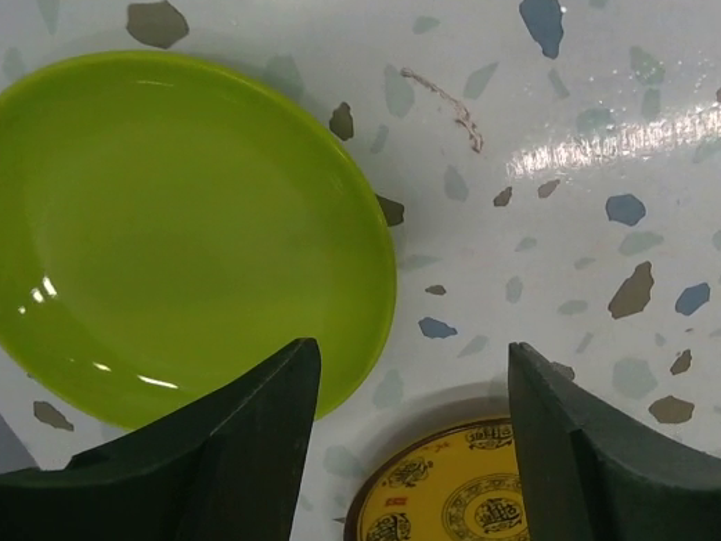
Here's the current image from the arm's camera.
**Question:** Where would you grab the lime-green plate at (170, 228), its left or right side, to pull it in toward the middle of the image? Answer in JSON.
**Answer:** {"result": "right"}

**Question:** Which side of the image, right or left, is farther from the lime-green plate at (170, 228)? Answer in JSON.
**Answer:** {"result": "right"}

